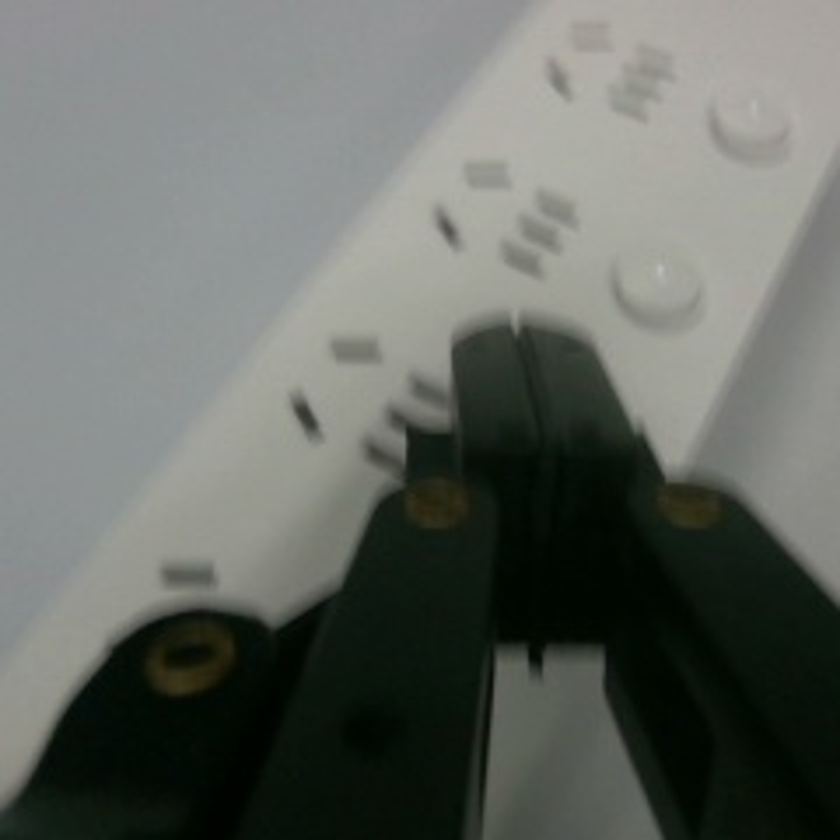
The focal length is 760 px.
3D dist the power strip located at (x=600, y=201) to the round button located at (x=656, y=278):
2.0 cm.
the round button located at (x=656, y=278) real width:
1.5 cm.
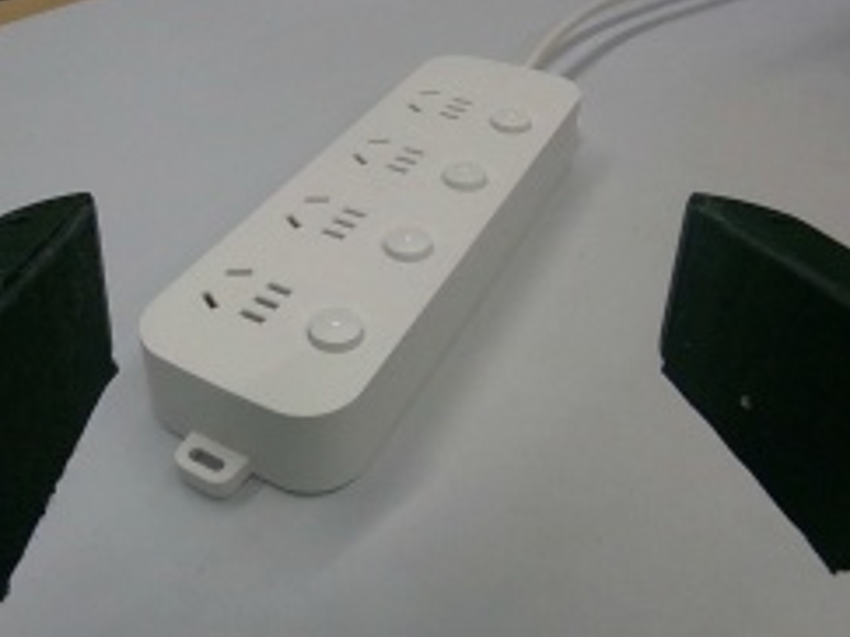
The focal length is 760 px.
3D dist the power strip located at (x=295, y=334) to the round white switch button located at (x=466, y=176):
9.0 cm.
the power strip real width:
7.3 cm.
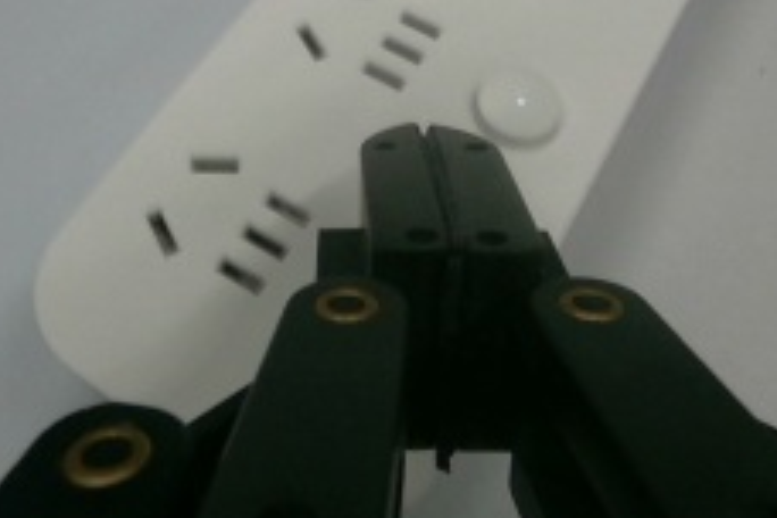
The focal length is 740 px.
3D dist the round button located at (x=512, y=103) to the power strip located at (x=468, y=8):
2.2 cm.
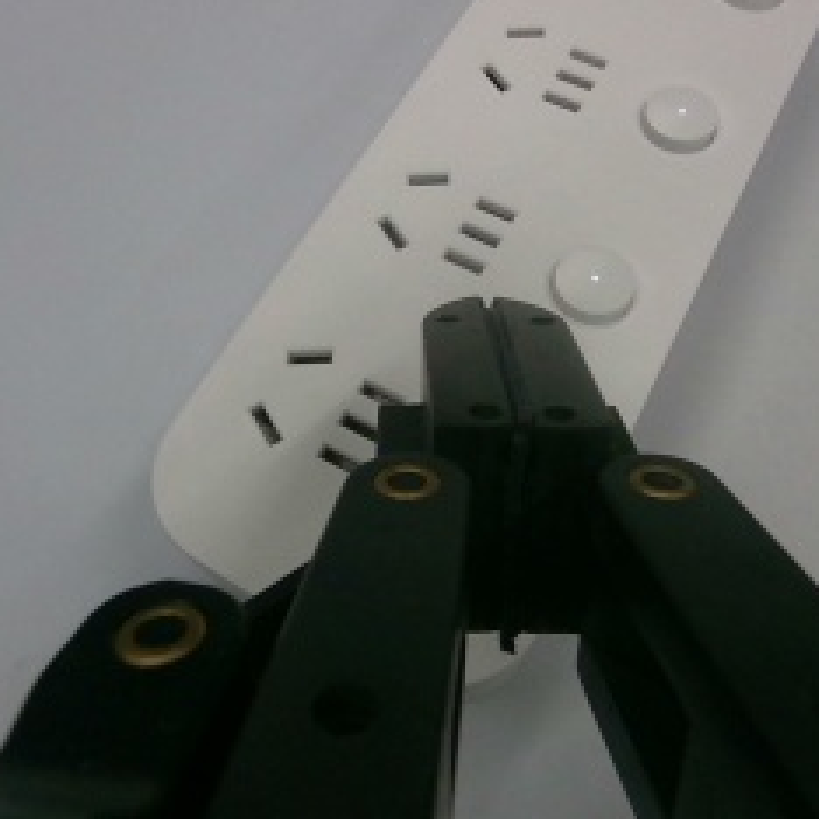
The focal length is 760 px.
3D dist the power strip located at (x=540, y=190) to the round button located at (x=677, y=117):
3.2 cm.
